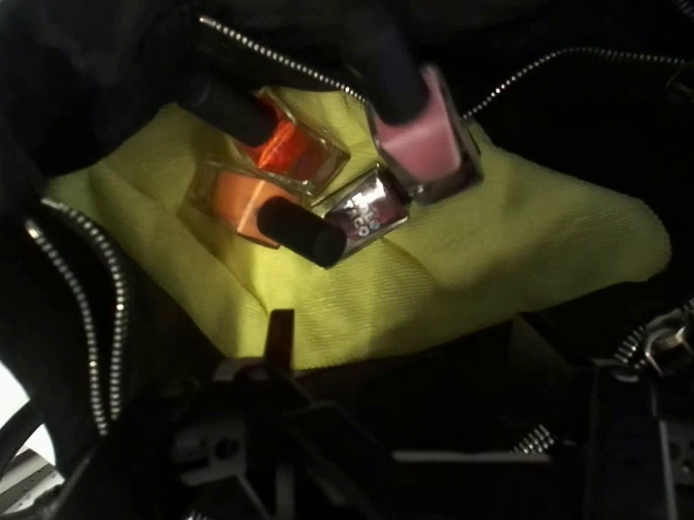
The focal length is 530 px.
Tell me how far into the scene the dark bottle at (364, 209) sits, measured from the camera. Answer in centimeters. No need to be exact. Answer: 22
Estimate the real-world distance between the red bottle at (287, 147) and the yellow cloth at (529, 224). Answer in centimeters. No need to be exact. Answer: 11
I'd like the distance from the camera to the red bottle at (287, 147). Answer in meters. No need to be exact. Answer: 0.21
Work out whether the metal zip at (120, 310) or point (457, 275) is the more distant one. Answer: point (457, 275)
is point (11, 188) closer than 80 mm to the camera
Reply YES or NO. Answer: NO
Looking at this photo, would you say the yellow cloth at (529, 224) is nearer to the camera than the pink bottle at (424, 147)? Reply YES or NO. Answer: NO
